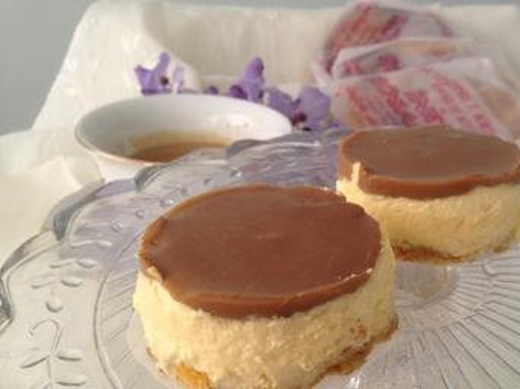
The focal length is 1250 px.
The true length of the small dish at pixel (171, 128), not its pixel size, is 9.4 centimeters.
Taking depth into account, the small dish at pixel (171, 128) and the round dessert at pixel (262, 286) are 18.2 centimeters apart.
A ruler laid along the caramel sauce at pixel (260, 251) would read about 8.0 centimeters.
